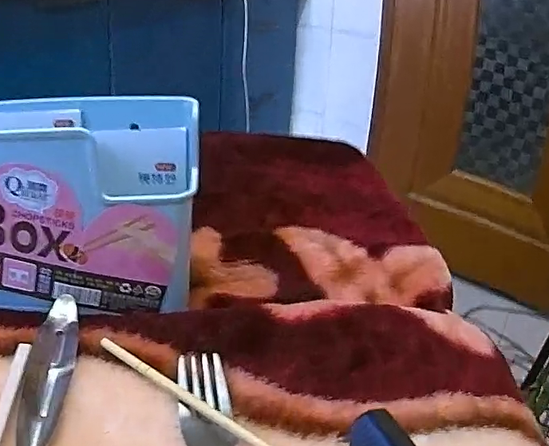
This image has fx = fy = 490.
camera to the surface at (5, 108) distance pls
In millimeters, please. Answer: 256 millimeters
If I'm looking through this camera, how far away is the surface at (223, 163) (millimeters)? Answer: 466 millimeters
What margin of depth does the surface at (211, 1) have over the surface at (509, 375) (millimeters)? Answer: 917 millimeters
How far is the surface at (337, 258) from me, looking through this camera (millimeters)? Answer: 334 millimeters
